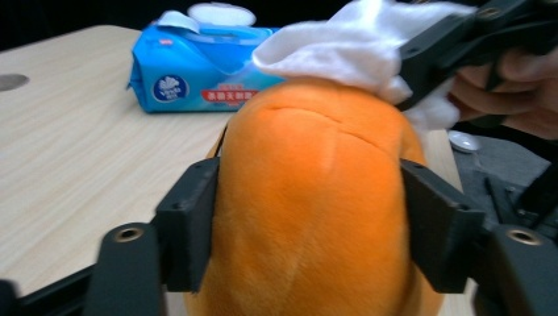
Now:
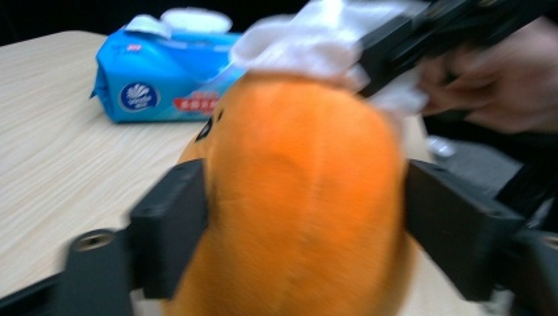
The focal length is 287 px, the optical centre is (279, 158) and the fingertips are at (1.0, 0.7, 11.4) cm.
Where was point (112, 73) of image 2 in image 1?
[146, 66]
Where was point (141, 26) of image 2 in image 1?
[171, 22]
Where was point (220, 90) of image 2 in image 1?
[245, 82]
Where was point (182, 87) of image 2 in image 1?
[209, 79]
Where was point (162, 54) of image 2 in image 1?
[191, 48]
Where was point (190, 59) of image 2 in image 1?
[217, 53]
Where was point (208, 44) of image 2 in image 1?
[234, 37]
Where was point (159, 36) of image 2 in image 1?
[189, 30]
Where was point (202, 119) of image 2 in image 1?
[227, 109]
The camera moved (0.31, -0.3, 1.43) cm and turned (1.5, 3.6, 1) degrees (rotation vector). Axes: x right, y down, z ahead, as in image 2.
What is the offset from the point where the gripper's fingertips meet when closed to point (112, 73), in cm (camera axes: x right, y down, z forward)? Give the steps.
Same point in image 1: (146, 66)
Lens distortion: small, but there's too little parallax to triangulate reliably
Depth by eye ≈ 25.8 cm
Right of the camera = (x - centre x) × depth / focal length = (112 - 279) × 25.8 / 287 = -15.0 cm
Down from the camera = (y - centre y) × depth / focal length = (73 - 158) × 25.8 / 287 = -7.6 cm
Offset = (right, down, depth) - fingertips = (-15.0, -7.6, 25.8) - (1.0, 0.7, 11.4) = (-16.0, -8.3, 14.4) cm
Between the fingers? no
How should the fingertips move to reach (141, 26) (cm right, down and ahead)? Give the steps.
Same point in image 1: (171, 22)
Lens distortion: small
Without the rotation = (171, 22) rotated by (-1.5, -3.6, -1) degrees = (149, 30)
Parallax in x = 149 - 141 = 8 px, too small to triangulate
Depth by eye ≈ 28.8 cm
Right of the camera ≈ -14.0 cm
Down from the camera ≈ -13.3 cm
Offset = (right, down, depth) - fingertips = (-14.0, -13.3, 28.8) - (1.0, 0.7, 11.4) = (-15.0, -14.0, 17.4) cm
Between the fingers? no
